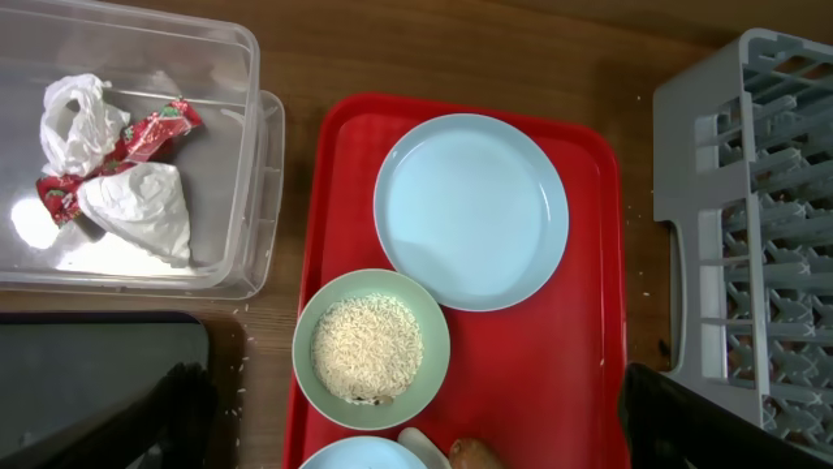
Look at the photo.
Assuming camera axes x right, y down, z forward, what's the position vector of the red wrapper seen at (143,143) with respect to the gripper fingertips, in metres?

(-0.224, -0.109, 0.249)

